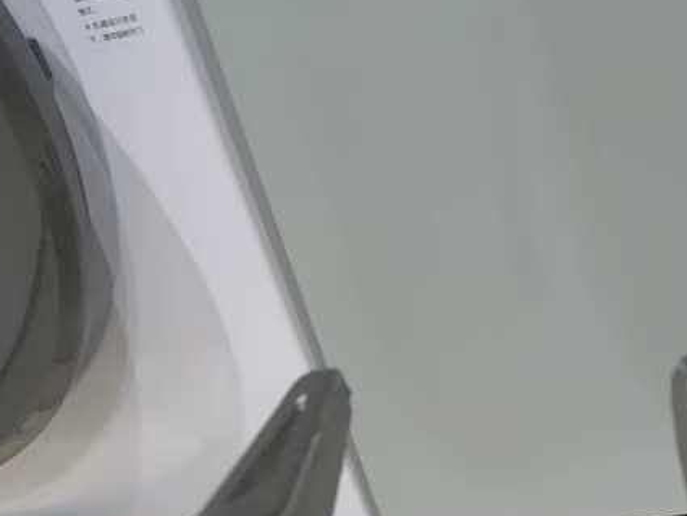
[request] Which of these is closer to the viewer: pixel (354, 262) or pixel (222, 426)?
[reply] In this photo, of pixel (354, 262) and pixel (222, 426), the one closer to the camera is pixel (354, 262).
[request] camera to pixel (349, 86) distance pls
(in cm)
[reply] Pixel (349, 86) sits 42.9 centimeters from the camera.
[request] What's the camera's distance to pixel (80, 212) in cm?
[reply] The distance between the lens and pixel (80, 212) is 45.9 centimeters.
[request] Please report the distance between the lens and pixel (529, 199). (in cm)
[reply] Pixel (529, 199) has a depth from the camera of 44.4 centimeters.
